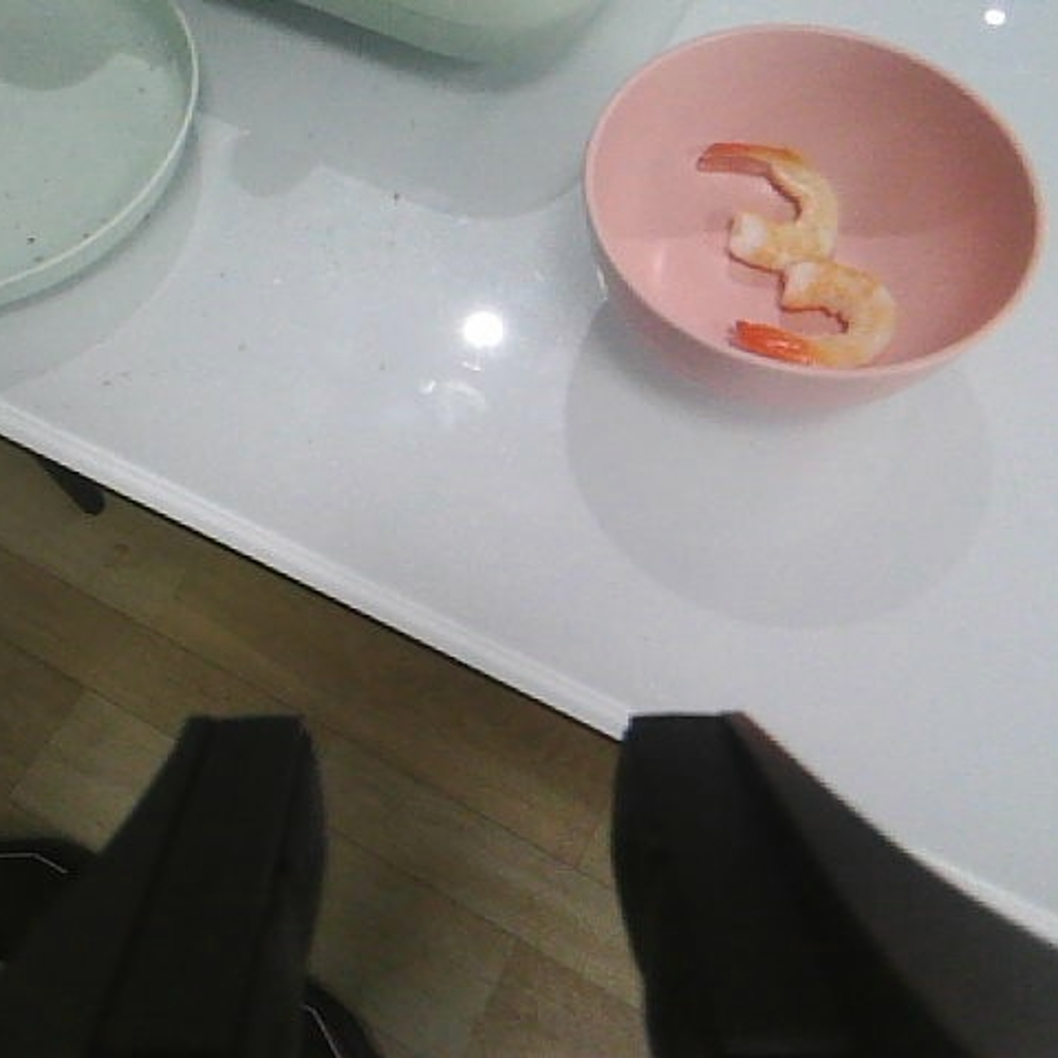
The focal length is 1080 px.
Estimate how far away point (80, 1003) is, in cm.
7.2
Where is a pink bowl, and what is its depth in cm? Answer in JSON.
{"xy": [926, 170], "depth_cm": 35.8}
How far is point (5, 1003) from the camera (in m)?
0.072
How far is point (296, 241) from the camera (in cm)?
38.8
